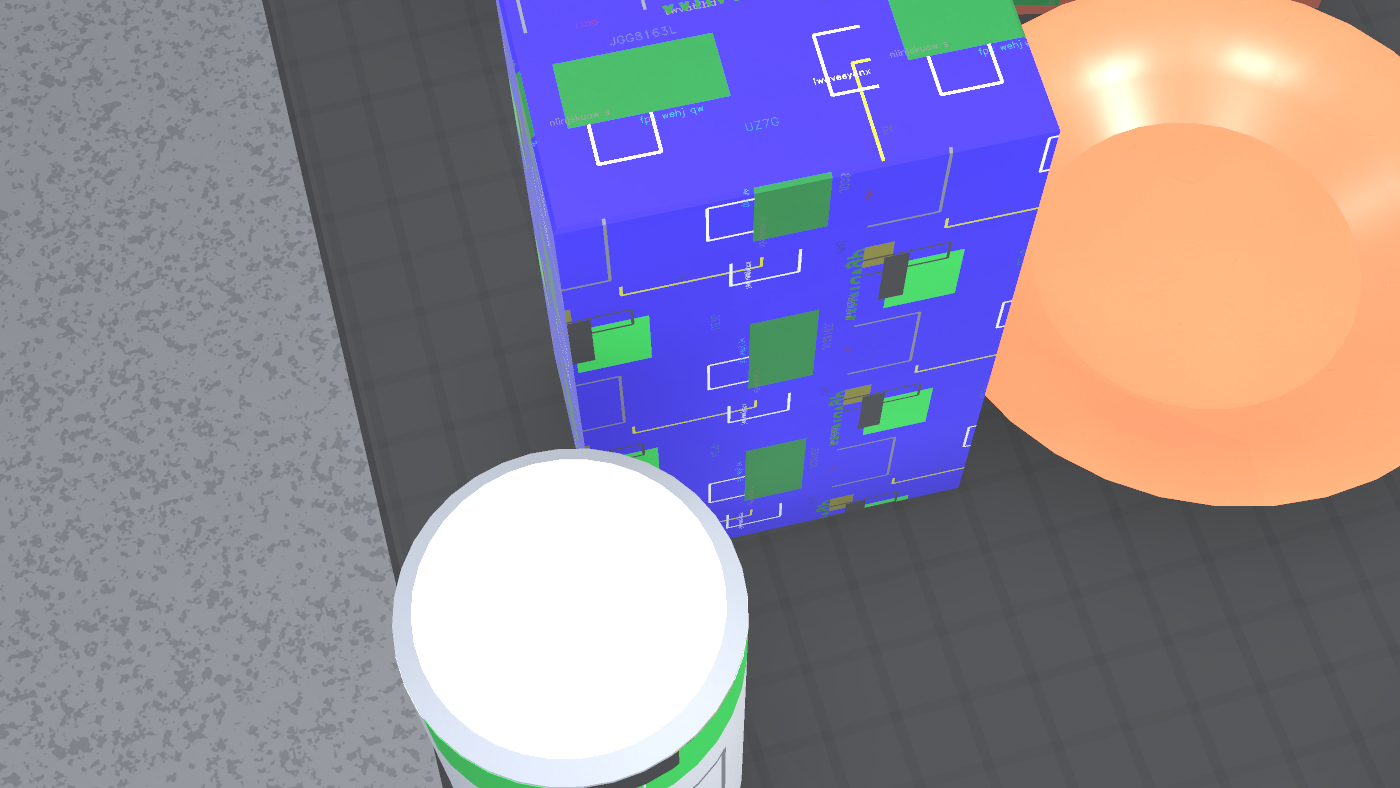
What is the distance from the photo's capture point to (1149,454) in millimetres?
493

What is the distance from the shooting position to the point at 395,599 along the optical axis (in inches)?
14.57

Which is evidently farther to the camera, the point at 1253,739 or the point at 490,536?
the point at 1253,739

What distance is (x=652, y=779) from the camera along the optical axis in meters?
0.36

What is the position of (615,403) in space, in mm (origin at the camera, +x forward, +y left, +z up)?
(414, 18, -2)

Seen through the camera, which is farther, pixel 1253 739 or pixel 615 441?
pixel 1253 739

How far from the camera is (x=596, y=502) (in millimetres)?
374

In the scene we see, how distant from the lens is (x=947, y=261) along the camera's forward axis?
1.284 ft

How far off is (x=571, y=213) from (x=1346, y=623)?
0.25 metres

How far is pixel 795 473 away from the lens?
47.2 centimetres

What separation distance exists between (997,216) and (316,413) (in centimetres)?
86.8

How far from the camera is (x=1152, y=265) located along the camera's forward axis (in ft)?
1.74

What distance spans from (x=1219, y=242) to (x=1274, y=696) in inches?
4.88

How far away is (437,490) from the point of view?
508 millimetres

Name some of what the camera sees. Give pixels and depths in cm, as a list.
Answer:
- plate [1212, 252]: 53.1 cm

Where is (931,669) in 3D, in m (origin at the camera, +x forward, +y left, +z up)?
(0.486, -0.056, -0.067)

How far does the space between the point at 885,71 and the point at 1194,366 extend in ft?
0.62

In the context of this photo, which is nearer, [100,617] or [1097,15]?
[1097,15]
